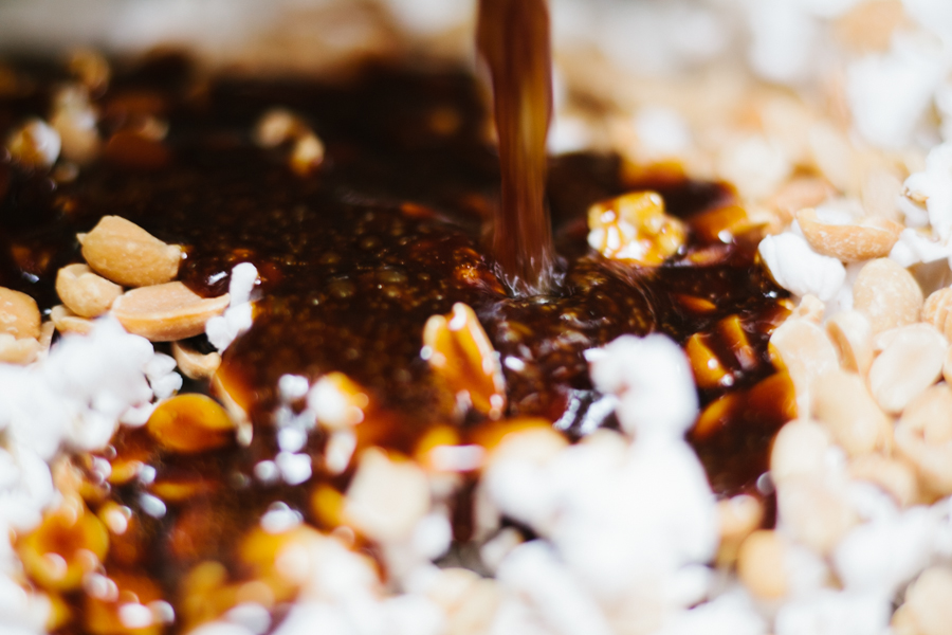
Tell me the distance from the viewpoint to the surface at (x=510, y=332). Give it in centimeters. ~14 cm
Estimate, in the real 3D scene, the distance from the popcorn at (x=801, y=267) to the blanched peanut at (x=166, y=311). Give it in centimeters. ~9 cm
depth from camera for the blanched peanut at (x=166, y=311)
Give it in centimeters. ~14 cm
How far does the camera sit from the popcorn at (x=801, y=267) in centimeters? ~14 cm
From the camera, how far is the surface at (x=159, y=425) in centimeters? ~13 cm
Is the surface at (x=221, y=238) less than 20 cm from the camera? Yes
